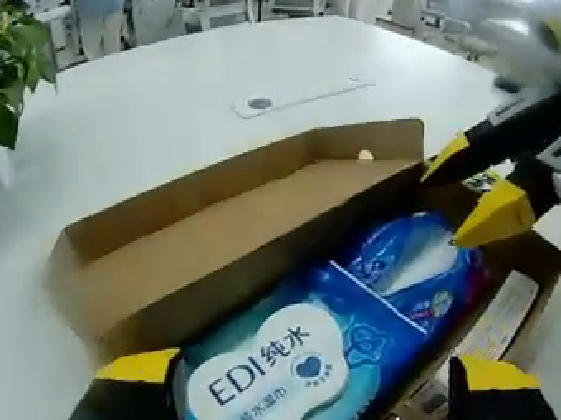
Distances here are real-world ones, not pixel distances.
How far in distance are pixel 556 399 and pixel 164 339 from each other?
306mm

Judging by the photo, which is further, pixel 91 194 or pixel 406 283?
pixel 91 194

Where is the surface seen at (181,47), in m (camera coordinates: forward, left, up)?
(0.852, 0.281, 0.438)

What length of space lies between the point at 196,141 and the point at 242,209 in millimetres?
211

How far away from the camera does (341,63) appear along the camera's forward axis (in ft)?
2.377

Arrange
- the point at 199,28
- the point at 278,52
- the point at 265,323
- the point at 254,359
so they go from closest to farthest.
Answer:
the point at 254,359, the point at 265,323, the point at 278,52, the point at 199,28

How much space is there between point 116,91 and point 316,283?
1.992 ft

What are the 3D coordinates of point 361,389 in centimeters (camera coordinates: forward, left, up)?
(18.6, -4.6, -10.9)

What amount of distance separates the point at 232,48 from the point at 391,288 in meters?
0.769

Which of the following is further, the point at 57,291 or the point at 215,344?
the point at 215,344

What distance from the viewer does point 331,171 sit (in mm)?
343

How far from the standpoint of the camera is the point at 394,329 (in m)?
0.215

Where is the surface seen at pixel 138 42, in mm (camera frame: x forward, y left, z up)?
(2566, 1257, 1407)

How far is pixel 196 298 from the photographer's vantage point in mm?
200

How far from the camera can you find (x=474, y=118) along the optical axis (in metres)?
0.548

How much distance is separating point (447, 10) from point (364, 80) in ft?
12.062

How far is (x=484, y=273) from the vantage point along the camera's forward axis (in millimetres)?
248

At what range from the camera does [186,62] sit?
744 millimetres

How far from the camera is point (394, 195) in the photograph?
28.2cm

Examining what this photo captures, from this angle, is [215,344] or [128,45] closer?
[215,344]

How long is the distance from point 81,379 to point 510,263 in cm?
35.5

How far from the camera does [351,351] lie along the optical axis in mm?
204

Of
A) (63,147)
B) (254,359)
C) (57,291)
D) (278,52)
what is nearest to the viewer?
(57,291)
